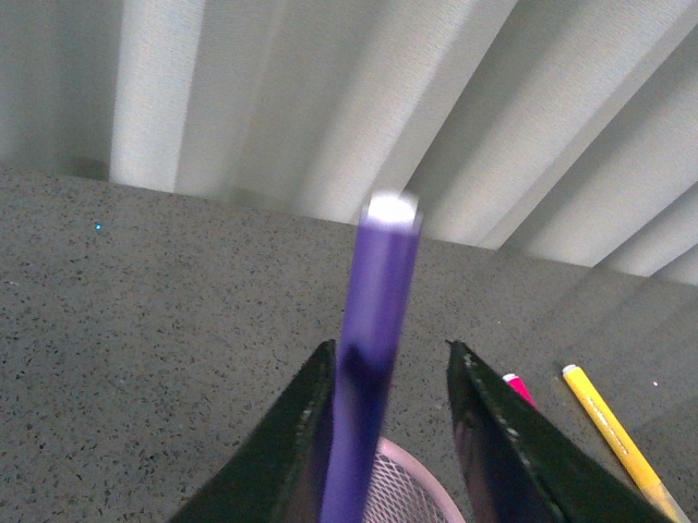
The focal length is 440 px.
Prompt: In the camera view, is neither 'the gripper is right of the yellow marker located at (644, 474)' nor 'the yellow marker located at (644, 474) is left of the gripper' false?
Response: no

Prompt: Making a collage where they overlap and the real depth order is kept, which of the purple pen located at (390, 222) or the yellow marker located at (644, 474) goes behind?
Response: the yellow marker

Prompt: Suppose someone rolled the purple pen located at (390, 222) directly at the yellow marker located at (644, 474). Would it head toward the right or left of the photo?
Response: right

